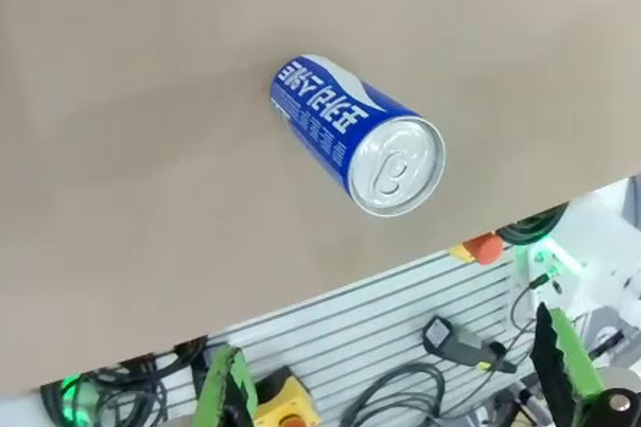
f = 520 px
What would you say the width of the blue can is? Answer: 4.5 cm
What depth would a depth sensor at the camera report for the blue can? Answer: 23.6 cm
